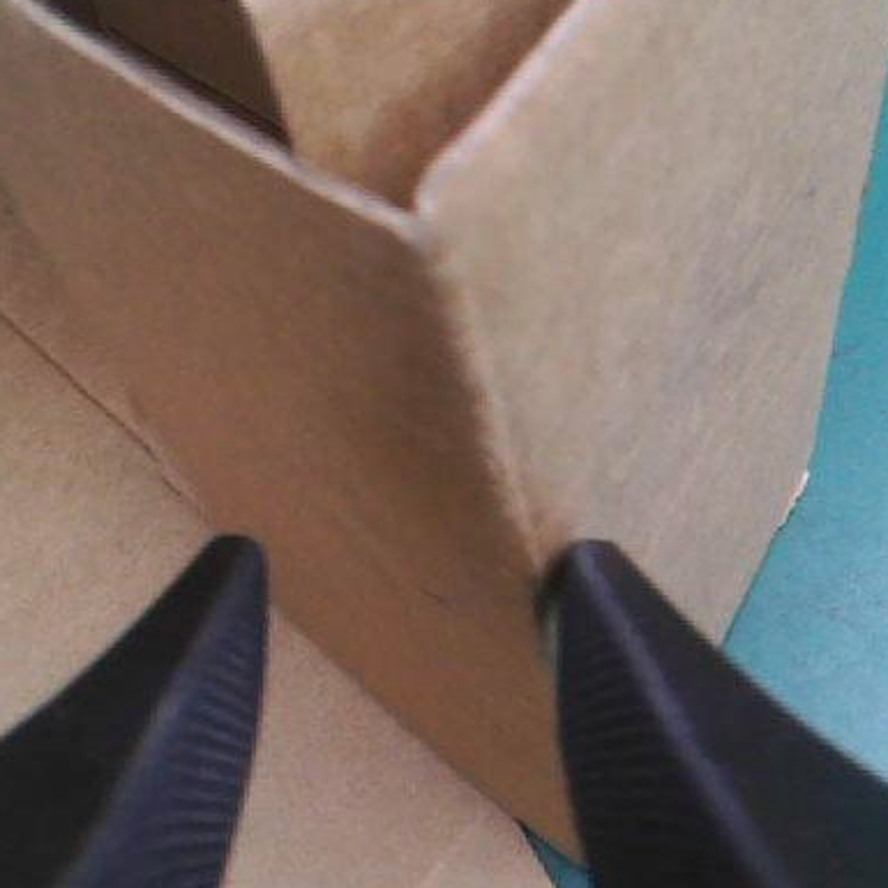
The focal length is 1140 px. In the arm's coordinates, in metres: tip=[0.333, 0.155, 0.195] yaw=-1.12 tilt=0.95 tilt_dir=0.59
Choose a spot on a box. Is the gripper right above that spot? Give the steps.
Box: at (531, 349)
Where the gripper would land: (496, 778)
Gap right in the image ≈ 0.017 m
Gap up in the image ≈ 0.012 m
Image right, in the arm's axes = (cos(yaw), sin(yaw)) = (cos(-1.12), sin(-1.12)) = (0.436, -0.900)
Image up, in the arm's axes = (-sin(yaw), cos(yaw)) = (0.900, 0.436)
Move = gap right * image right + gap up * image up = 0.017 * (0.436, -0.900) + 0.012 * (0.900, 0.436) = (0.018, -0.010) m
Target = tip + move = (0.333, 0.155) + (0.018, -0.010) = (0.351, 0.145) m
Length of the move = sqrt(0.018^2 + (-0.010)^2) = 0.021 m
Lined up (within 0.02 m)? 0.021 >= 0.02, so no
